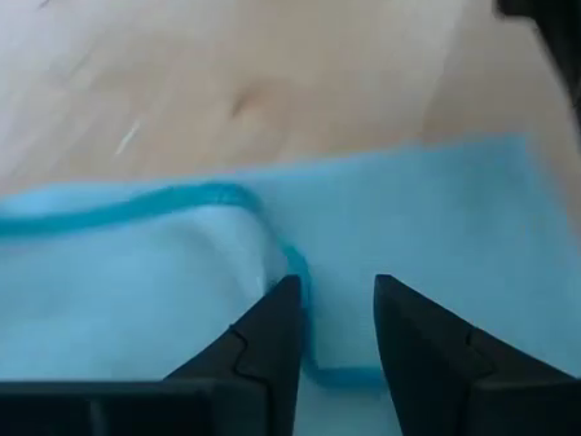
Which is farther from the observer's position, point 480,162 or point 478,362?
point 480,162

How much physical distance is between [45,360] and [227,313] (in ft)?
0.180

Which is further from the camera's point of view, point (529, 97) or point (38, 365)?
point (529, 97)

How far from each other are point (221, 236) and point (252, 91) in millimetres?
70

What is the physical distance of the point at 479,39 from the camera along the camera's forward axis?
0.187 metres

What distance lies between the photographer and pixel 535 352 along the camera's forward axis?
0.116m

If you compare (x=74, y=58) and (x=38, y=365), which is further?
(x=74, y=58)

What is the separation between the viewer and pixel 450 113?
0.543ft

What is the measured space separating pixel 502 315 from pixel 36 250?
152 mm

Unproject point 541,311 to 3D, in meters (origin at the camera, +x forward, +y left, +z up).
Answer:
(0.122, -0.075, -0.028)

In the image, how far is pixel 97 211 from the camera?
0.150 metres

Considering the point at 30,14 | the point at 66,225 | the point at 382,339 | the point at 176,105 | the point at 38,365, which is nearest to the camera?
the point at 382,339

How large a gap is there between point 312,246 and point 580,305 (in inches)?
3.28

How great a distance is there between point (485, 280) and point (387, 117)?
74 millimetres

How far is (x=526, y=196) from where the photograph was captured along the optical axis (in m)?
0.143

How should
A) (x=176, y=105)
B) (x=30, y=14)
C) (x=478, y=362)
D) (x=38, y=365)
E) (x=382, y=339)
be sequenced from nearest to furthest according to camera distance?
(x=478, y=362) < (x=382, y=339) < (x=38, y=365) < (x=176, y=105) < (x=30, y=14)

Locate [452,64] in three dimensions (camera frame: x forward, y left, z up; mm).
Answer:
(180, -70, 67)

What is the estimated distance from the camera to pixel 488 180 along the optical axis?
148 mm

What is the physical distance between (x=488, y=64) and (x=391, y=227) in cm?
9.4

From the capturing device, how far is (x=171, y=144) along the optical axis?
165 mm

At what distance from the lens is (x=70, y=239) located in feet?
0.475

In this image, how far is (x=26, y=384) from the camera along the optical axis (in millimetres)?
36

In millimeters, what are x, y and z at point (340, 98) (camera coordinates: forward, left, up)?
(173, -21, 49)
